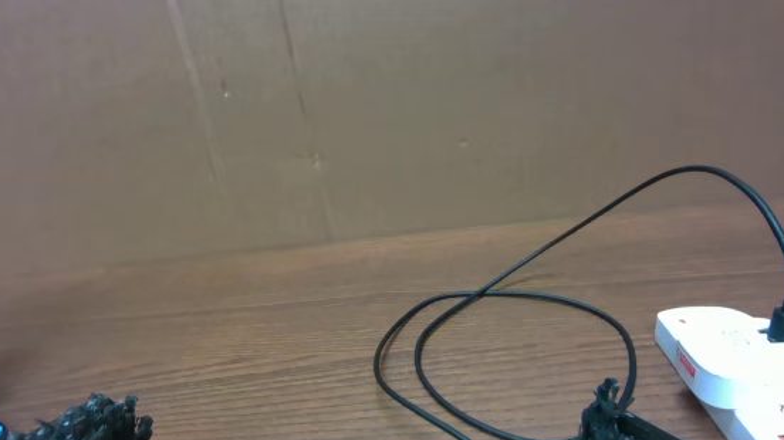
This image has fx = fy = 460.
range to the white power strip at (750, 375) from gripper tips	268mm
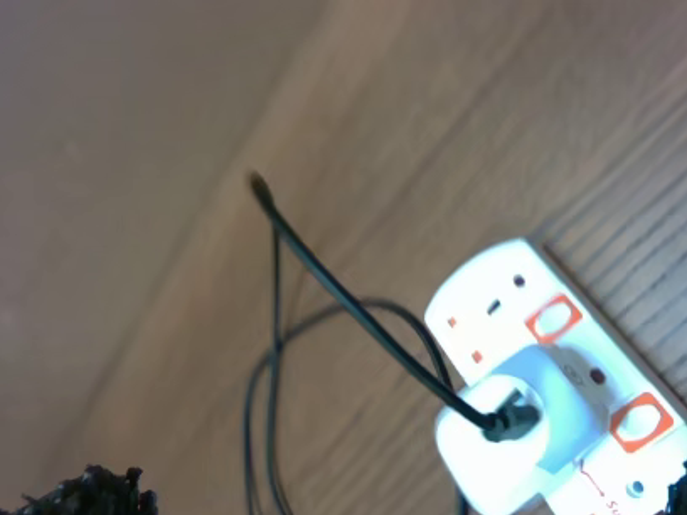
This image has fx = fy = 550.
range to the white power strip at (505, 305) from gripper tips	168mm
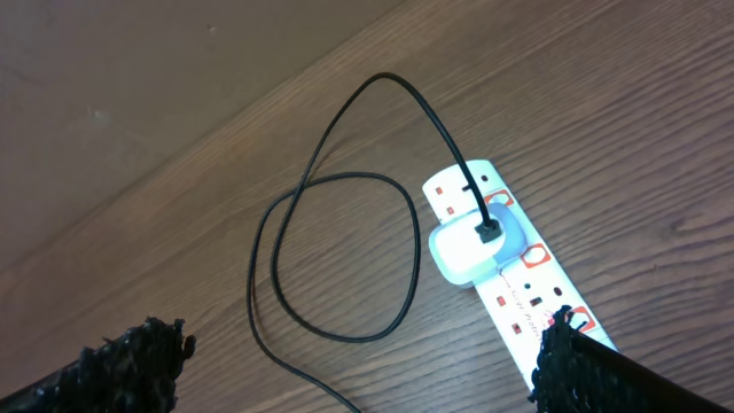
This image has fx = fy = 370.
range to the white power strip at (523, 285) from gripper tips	229mm
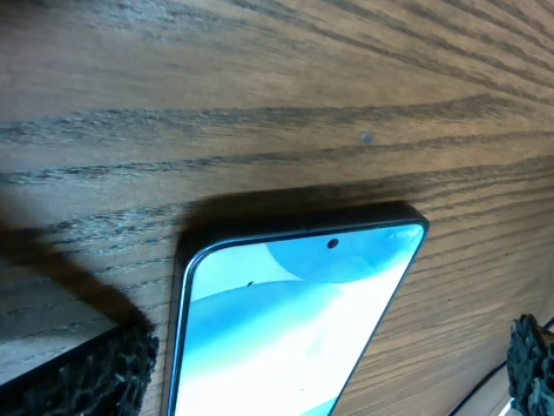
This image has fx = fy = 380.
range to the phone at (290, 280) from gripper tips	19mm
